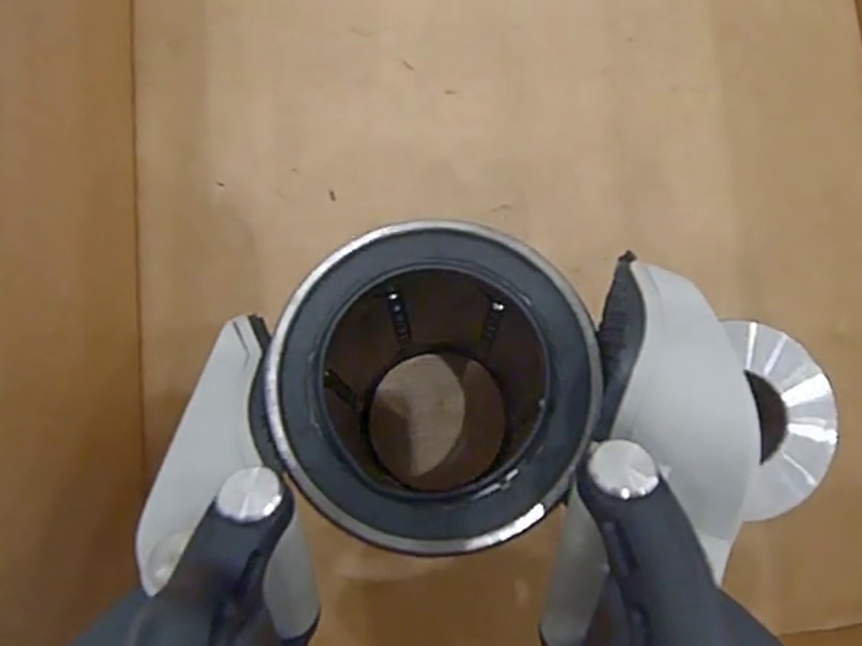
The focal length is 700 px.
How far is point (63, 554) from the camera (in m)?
0.12
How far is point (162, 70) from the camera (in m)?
0.18
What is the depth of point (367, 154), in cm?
18.1
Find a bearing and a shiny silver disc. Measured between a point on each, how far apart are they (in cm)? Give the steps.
Bearing: pixel (438, 261), depth: about 11.1 cm
Shiny silver disc: pixel (791, 430), depth: about 12.7 cm
Difference in the image plane: about 7.1 cm
Depth difference = 12.7 - 11.1 = 1.6 cm
Total distance = sqrt(difference in the image plane^2 + depth difference^2) = sqrt(7.1^2 + 1.6^2) = 7.3 cm
